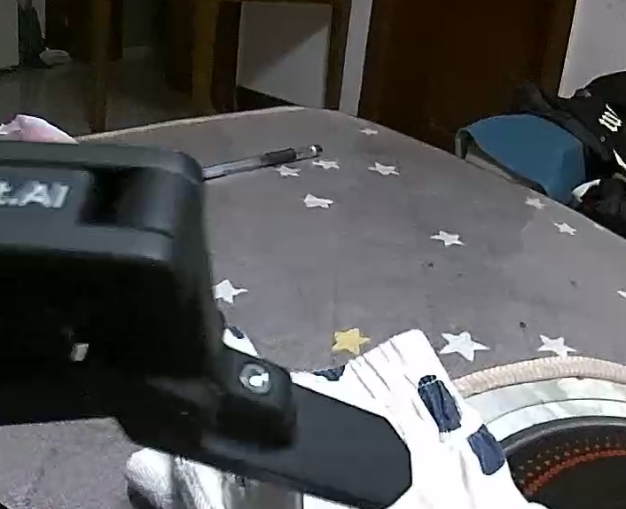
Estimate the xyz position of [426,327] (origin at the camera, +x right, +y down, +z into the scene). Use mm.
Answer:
(60, 38, 349)

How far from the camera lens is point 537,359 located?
337 mm

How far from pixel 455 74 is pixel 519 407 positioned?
238.6 centimetres

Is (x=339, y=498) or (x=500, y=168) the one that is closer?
(x=339, y=498)

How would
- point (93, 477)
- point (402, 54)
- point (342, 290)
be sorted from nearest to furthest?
1. point (93, 477)
2. point (342, 290)
3. point (402, 54)

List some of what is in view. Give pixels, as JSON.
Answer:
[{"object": "spotted cloth", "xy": [446, 474]}]

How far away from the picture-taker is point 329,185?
1.737 ft

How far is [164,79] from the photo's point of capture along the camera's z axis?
373.2 centimetres

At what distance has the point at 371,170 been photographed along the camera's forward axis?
0.577 meters

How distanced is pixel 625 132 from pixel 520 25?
36.96 inches

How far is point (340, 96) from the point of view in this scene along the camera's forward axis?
2813 mm

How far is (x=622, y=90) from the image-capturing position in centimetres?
175.7

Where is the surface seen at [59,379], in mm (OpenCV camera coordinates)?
(-39, 19, 96)

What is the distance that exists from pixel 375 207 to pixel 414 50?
2.309 metres

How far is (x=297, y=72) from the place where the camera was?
2934 millimetres

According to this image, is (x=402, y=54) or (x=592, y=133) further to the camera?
(x=402, y=54)

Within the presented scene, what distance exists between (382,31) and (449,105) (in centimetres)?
39.4

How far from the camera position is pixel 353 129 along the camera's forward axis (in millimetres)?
701
